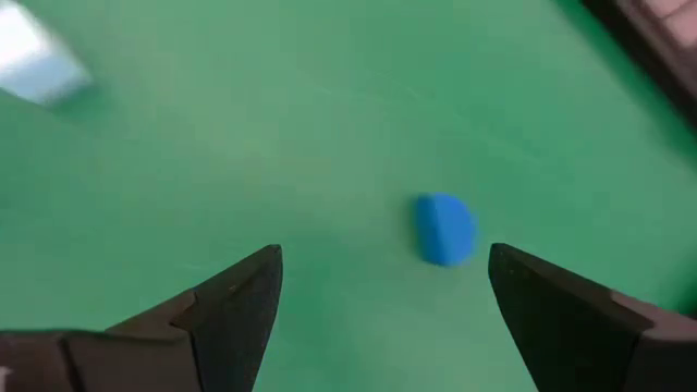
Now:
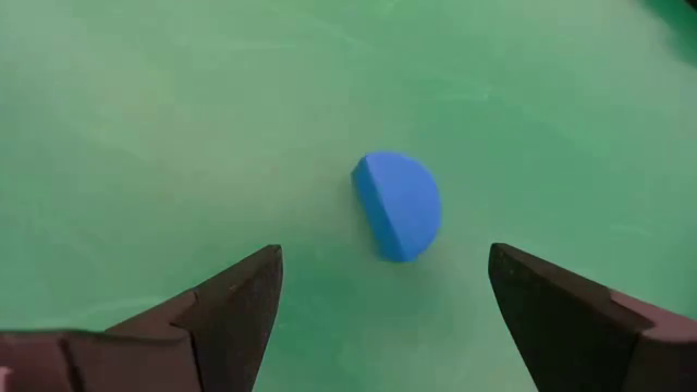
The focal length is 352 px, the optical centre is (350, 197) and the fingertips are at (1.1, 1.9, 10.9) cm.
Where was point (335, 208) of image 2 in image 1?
[394, 225]
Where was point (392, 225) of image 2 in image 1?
[442, 243]
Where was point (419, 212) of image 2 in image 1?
[461, 234]
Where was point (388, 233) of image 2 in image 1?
[437, 247]
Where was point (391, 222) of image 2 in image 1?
[442, 241]
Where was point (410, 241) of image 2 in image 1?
[453, 254]
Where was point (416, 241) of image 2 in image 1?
[457, 254]
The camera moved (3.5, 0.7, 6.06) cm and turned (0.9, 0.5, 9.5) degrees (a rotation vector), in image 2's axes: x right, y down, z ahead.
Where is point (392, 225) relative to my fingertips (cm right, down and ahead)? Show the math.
In image 1: (442, 243)
Lens distortion: small
With the camera's turn undone = (442, 243) rotated by (-0.9, -0.5, -9.5) degrees = (446, 233)
Disparity in x = 446 − 392 = 54 px
Pixels from centre = 446 − 350 = 96 px
Depth = (focal length × move right − pixels from centre × move ahead) ÷ disparity = (352 × 3.5 − 96 × 6.06) ÷ 54 = (1232 − 581.76) ÷ 54 = 650.24 ÷ 54 = 12.0 cm
Right of the camera = (x − centre x) × depth ÷ focal length = (392 − 350) × 12.0 ÷ 352 = 1.4 cm
Down from the camera = (y − centre y) × depth ÷ focal length = (225 − 197) × 12.0 ÷ 352 = 1.0 cm
Offset = (right, down, depth) − fingertips = (1.4, 1.0, 12.0) − (1.1, 1.9, 10.9) = (0.3, -0.9, 1.1) cm
Between the fingers? maybe
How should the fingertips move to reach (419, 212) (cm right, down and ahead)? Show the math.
In image 1: (461, 234)
Lens distortion: small
With the camera's turn undone = (461, 234) rotated by (-0.9, -0.5, -9.5) degrees = (463, 221)
Disparity in x = 463 − 419 = 44 px
Pixels from centre = 463 − 350 = 113 px
Depth = (focal length × move right − pixels from centre × move ahead) ÷ disparity = (352 × 3.5 − 113 × 6.06) ÷ 44 = (1232 − 684.78) ÷ 44 = 547.22 ÷ 44 = 12.4 cm
Right of the camera = (x − centre x) × depth ÷ focal length = (419 − 350) × 12.4 ÷ 352 = 2.4 cm
Down from the camera = (y − centre y) × depth ÷ focal length = (212 − 197) × 12.4 ÷ 352 = 0.5 cm
Offset = (right, down, depth) − fingertips = (2.4, 0.5, 12.4) − (1.1, 1.9, 10.9) = (1.3, -1.4, 1.5) cm
Between the fingers? no
